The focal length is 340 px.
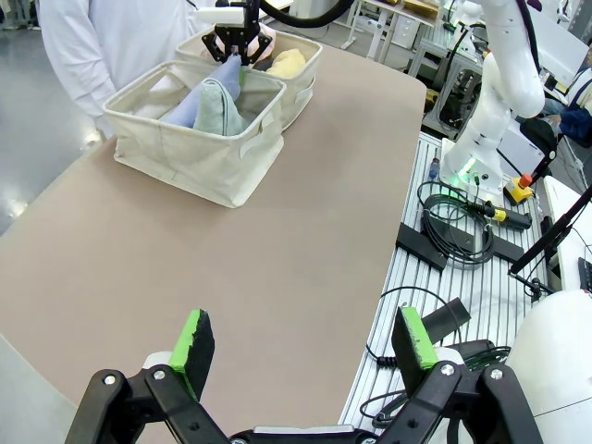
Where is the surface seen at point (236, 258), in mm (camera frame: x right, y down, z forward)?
(-87, 49, 494)

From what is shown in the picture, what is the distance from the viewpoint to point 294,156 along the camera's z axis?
653mm

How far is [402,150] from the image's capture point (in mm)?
731

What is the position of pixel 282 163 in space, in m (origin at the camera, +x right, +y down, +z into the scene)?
(-0.023, -0.120, 0.635)

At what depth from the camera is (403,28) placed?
353.1cm

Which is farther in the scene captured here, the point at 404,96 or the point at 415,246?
the point at 404,96

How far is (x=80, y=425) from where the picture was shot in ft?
0.22

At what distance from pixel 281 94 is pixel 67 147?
1879 millimetres

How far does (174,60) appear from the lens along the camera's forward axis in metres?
0.61

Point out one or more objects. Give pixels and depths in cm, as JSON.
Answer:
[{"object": "bins", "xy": [186, 139], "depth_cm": 46.4}]

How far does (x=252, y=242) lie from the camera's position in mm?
517

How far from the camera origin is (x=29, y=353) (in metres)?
0.34

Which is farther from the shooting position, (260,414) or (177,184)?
(177,184)

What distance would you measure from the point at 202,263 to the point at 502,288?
2.333 feet

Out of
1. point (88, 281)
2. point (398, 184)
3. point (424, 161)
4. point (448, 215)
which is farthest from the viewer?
point (424, 161)

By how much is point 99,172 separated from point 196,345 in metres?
0.56

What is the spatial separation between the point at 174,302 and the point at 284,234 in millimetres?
203

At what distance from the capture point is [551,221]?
90.9cm
